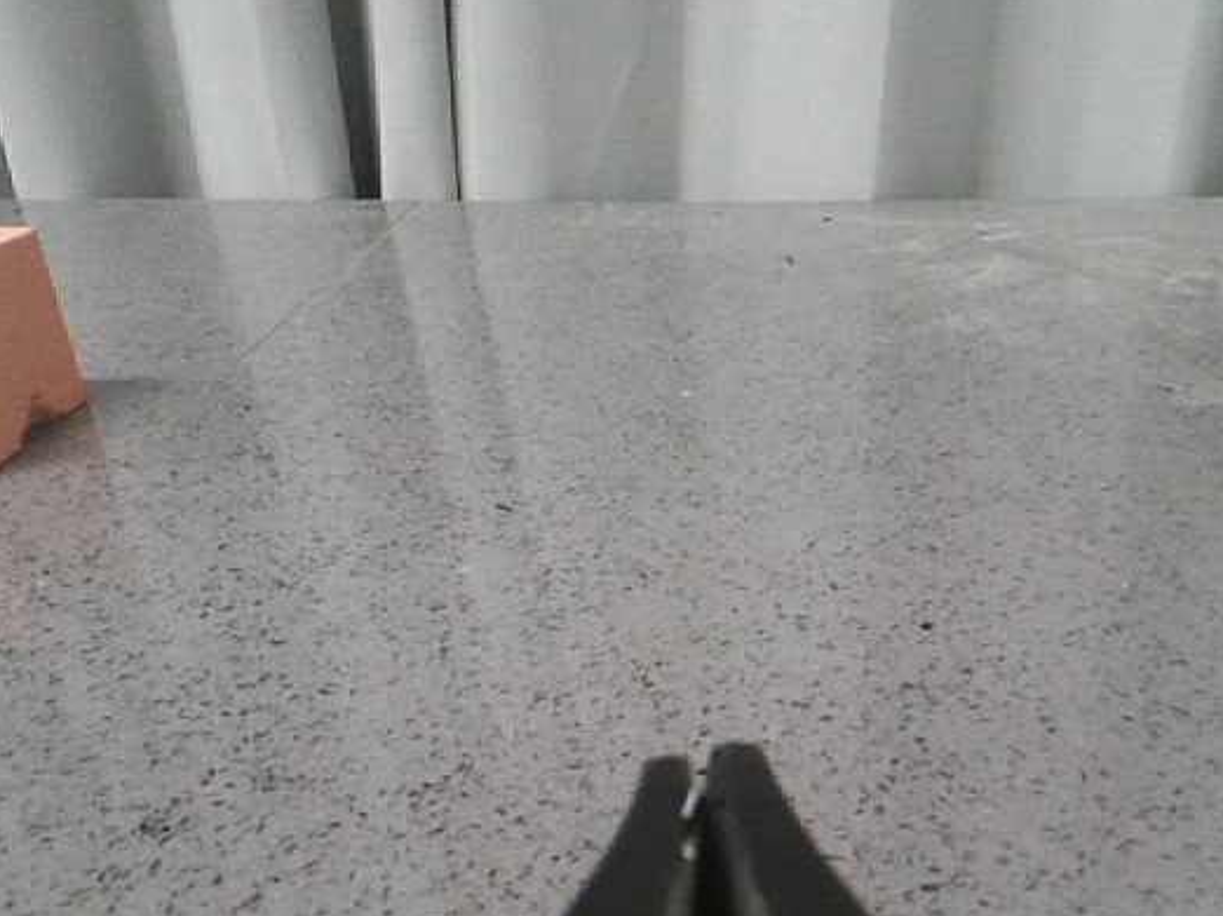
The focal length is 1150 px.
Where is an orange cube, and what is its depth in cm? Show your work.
Position in the image: (5, 344)
Edge pixels: (22, 226), (22, 447)
Span in pixels = 447 − 226 = 221 px
True span ≈ 6.9 cm
Distance = focal length × true span / span in pixels = 1150 × 6.9 / 221 = 35.9 cm
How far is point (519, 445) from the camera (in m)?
0.366
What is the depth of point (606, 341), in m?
0.450
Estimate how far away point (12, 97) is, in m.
0.638
